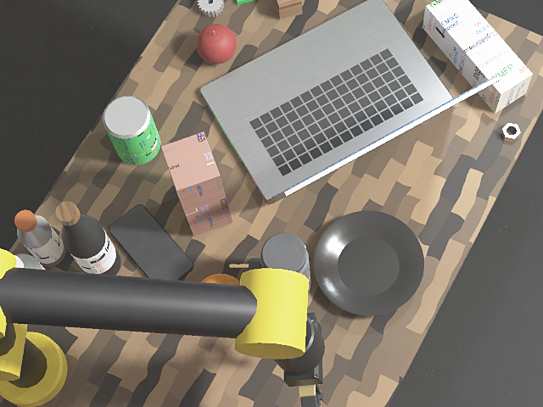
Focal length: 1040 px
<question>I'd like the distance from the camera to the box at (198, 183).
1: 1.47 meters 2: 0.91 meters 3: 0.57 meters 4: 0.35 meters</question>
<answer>1</answer>
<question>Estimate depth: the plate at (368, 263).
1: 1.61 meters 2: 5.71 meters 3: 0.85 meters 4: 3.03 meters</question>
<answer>1</answer>
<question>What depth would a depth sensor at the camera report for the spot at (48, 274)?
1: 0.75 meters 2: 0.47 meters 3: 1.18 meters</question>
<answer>3</answer>
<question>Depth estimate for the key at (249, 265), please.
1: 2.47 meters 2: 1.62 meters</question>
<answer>2</answer>
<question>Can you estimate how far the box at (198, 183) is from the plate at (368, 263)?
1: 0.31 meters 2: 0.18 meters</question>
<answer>1</answer>
